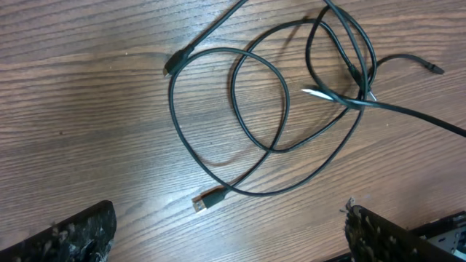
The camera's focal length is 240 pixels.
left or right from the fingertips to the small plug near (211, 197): left
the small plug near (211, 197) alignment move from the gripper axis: 26 millimetres to the left, 126 millimetres down
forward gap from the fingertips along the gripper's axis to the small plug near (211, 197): 152 millimetres
